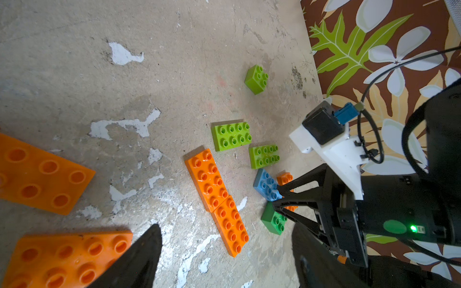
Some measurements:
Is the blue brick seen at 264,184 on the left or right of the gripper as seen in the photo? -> Right
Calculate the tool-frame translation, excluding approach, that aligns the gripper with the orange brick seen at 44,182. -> 0.122 m to the left, 0.017 m up
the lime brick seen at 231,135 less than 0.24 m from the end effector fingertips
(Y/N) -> Y
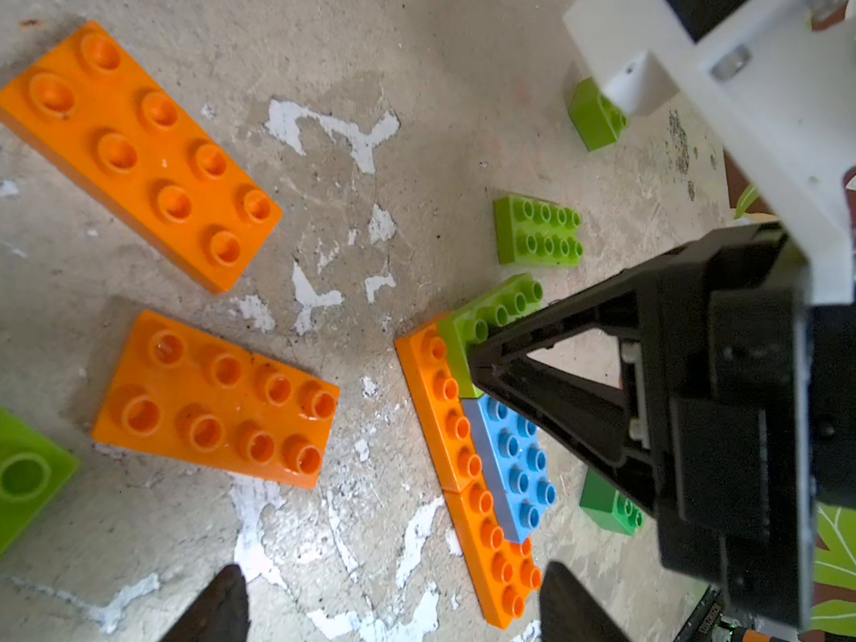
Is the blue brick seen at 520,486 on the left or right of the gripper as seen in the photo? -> Right
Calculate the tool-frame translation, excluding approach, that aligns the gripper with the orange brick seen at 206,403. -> 0.052 m to the left, 0.015 m up
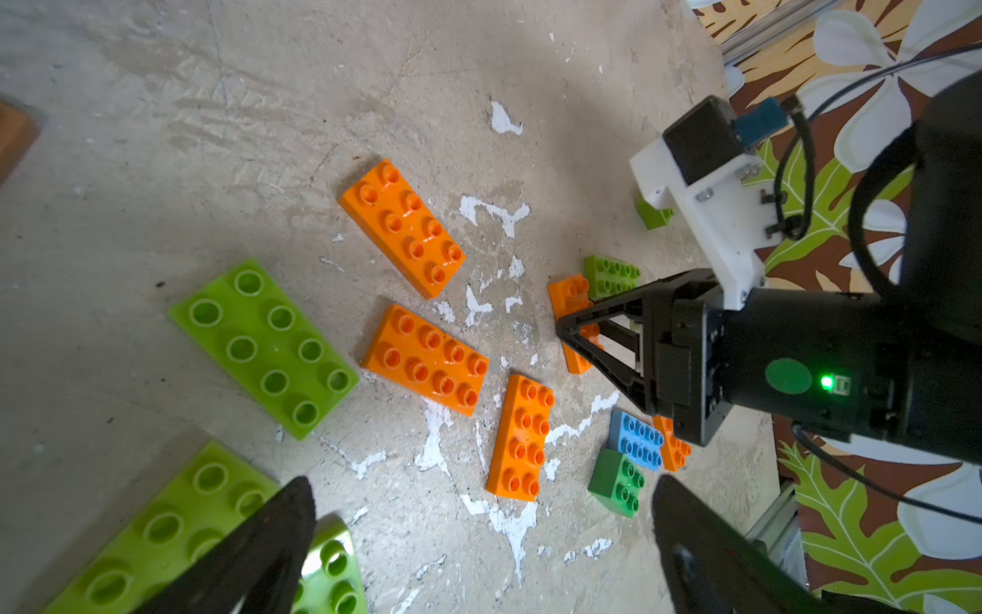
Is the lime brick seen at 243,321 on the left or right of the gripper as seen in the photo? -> Left
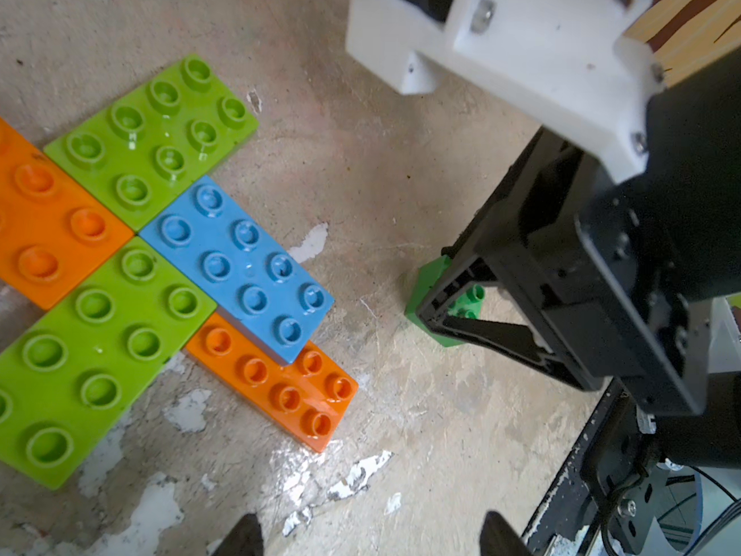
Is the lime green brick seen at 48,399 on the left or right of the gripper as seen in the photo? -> Left
